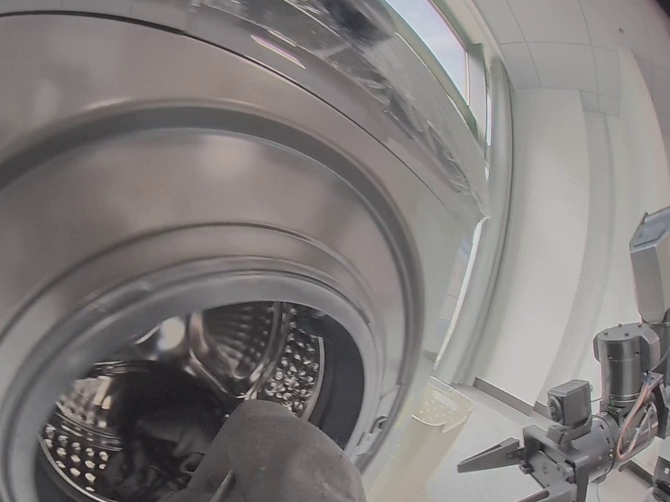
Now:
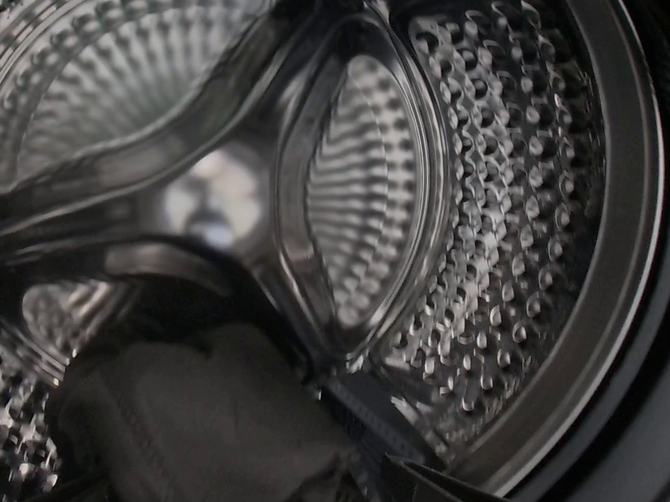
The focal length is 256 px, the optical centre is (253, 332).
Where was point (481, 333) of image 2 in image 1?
[306, 381]
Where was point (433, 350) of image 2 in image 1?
[286, 391]
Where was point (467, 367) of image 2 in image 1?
[301, 399]
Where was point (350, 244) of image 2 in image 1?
[233, 342]
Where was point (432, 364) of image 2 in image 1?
[287, 399]
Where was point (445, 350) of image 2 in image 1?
[291, 391]
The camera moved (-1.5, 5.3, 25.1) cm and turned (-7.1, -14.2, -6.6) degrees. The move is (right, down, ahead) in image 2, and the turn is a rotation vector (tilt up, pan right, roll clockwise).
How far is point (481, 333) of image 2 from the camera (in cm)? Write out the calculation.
Same point in image 1: (306, 381)
Lens distortion: too large to triangulate
Estimated depth ≈ 20.0 cm
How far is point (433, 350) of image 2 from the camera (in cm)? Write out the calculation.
Same point in image 1: (286, 391)
Lens distortion: too large to triangulate
Estimated depth ≈ 24.8 cm
